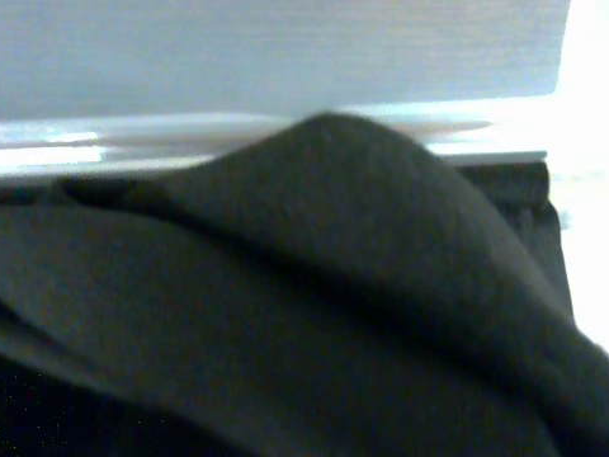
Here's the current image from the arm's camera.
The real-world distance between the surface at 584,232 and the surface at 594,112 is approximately 4.2 cm.
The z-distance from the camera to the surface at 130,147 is 14.2 cm.
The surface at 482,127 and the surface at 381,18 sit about 5.0 cm from each other.
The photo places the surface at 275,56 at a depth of 13.7 cm.
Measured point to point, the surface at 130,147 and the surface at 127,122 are 0.9 cm apart.
